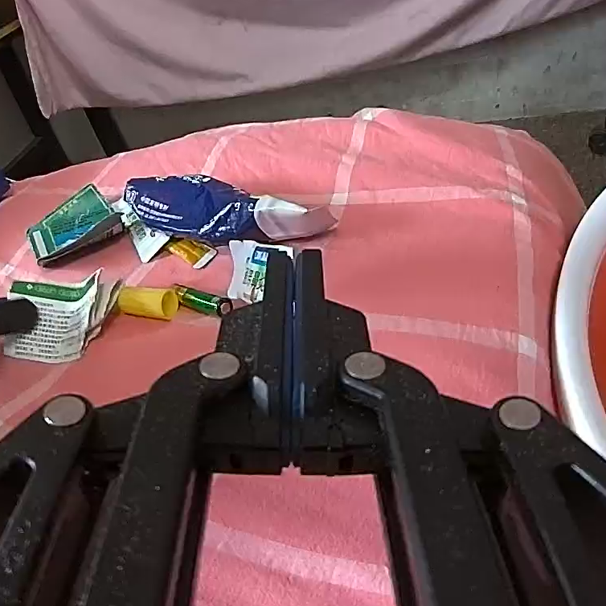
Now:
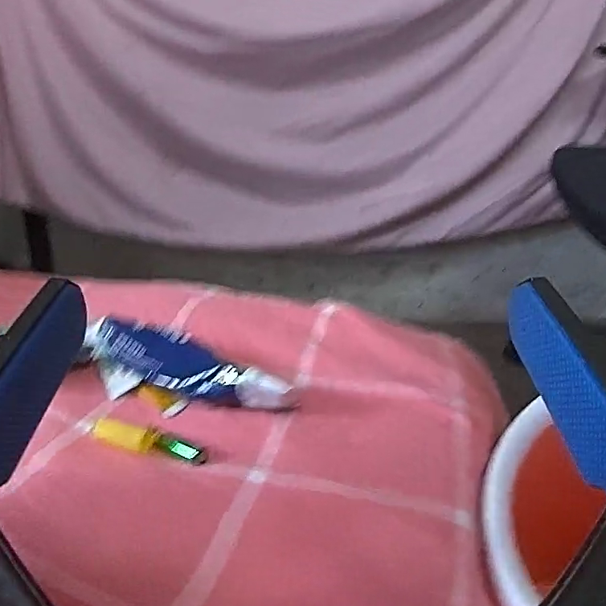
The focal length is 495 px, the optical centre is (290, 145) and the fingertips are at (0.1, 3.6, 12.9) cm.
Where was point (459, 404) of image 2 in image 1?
[519, 200]
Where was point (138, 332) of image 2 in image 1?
[159, 188]
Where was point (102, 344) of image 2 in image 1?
[129, 209]
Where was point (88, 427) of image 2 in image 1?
[114, 301]
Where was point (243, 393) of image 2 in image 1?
[265, 226]
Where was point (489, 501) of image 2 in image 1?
[561, 316]
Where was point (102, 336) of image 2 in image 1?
[127, 201]
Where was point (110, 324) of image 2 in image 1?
[131, 187]
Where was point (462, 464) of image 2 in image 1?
[525, 273]
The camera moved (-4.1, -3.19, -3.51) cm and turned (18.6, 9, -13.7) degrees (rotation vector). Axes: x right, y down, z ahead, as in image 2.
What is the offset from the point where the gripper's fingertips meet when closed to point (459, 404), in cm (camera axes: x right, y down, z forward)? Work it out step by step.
In image 1: (519, 200)
Lens distortion: too large to triangulate
Depth ≈ 27.4 cm
Right of the camera ≈ 10.9 cm
Down from the camera ≈ 16.7 cm
From the fingertips = (right, down, depth) − fingertips = (10.9, 16.7, 27.4) − (0.1, 3.6, 12.9) = (10.8, 13.1, 14.5) cm
Would closing now pinch that exact spot? no
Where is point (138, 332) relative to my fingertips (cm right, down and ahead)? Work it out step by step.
In image 1: (159, 188)
Lens distortion: too large to triangulate
Depth ≈ 30.6 cm
Right of the camera ≈ -10.3 cm
Down from the camera ≈ 12.6 cm
From the fingertips = (right, down, depth) − fingertips = (-10.3, 12.6, 30.6) − (0.1, 3.6, 12.9) = (-10.4, 9.0, 17.7) cm
Would closing now pinch that exact spot? no
